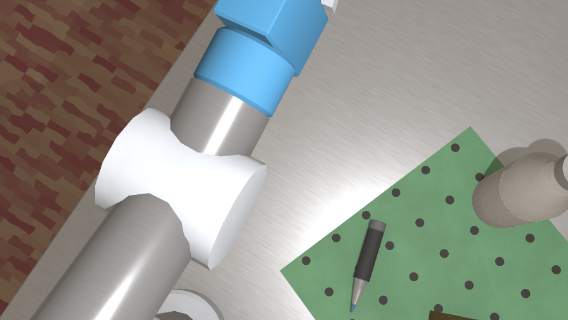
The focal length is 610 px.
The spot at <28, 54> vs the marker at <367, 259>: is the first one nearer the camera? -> no
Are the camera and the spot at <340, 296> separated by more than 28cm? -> yes
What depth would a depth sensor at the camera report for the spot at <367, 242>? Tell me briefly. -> Estimated at 66.0cm.
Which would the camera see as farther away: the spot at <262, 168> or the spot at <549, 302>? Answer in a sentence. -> The spot at <549, 302> is farther.
